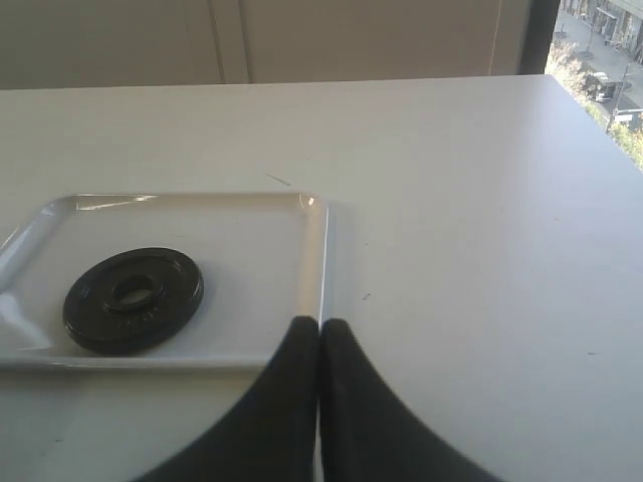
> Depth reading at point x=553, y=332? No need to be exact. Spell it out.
thirty-three centimetres
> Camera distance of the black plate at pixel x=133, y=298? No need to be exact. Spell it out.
thirty-seven centimetres
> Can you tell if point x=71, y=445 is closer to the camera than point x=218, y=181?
yes
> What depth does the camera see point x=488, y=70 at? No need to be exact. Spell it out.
one hundred one centimetres
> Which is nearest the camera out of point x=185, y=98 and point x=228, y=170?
point x=228, y=170
